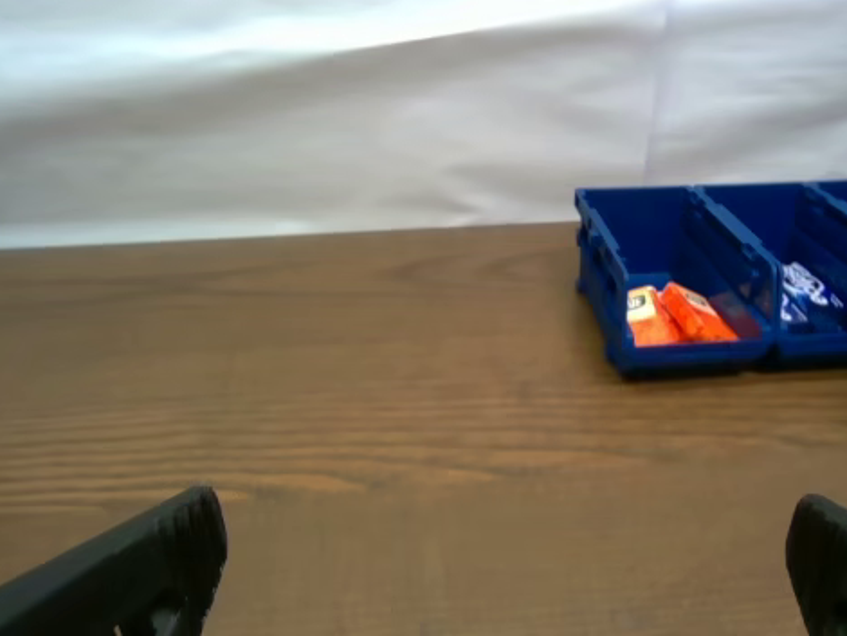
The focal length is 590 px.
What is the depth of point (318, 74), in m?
0.519
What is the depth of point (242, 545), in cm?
28.8
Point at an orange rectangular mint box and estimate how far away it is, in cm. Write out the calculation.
Position in the image: (696, 318)
Opposite edges: (667, 287), (715, 341)
Span in the image = √((715 − 667)² + (341 − 287)²) = 72 px
True span ≈ 4.8 cm
Depth = focal length × true span / span in the image = 590 × 4.8 / 72 = 39.3 cm
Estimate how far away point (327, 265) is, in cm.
54.9
